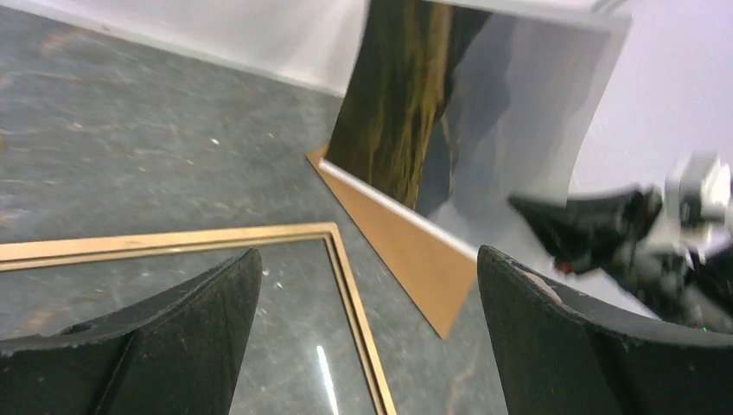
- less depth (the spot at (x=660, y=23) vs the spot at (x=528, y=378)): spot at (x=528, y=378)
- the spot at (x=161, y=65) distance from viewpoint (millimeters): 528
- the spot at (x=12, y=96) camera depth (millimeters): 394
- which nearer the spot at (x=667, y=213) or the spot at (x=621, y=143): spot at (x=667, y=213)
